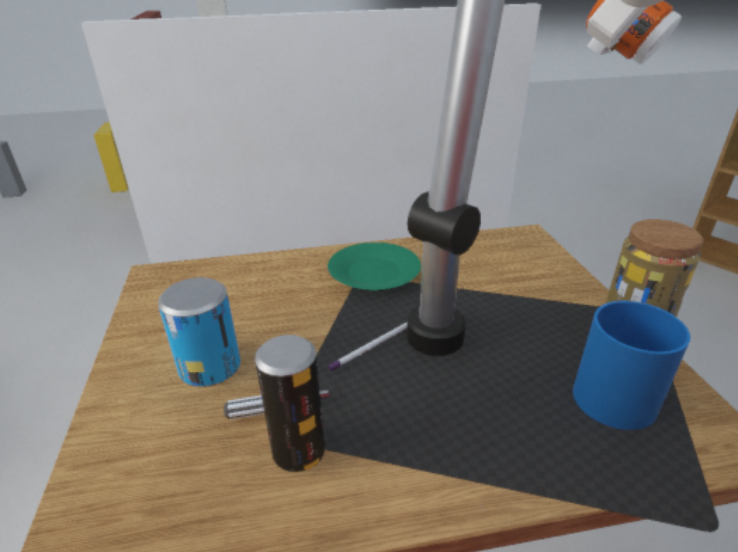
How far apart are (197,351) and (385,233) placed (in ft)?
1.883

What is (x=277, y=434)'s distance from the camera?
1.511ft

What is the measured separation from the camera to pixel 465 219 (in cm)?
54.6

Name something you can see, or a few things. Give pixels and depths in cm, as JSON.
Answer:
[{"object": "can", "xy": [200, 330], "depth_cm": 54.6}, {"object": "plate", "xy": [374, 266], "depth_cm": 81.4}, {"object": "mug", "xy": [624, 371], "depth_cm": 49.7}]

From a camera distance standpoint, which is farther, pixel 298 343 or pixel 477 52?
pixel 477 52

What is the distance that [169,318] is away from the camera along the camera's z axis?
0.539 m

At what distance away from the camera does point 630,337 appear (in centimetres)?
56.8

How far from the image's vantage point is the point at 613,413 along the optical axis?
526 mm

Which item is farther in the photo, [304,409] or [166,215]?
[166,215]

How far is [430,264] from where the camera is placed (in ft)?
1.912

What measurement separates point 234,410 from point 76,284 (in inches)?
71.69

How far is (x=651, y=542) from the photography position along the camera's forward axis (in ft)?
3.629

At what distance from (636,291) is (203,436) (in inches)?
19.85

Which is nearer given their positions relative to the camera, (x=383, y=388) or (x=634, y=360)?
(x=634, y=360)

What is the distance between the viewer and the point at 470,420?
1.784 feet

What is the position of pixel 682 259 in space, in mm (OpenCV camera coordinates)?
(336, -18, 554)

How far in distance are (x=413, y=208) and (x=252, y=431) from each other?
297 mm

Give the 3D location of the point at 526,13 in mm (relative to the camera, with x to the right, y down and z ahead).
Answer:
(267, -446, 890)
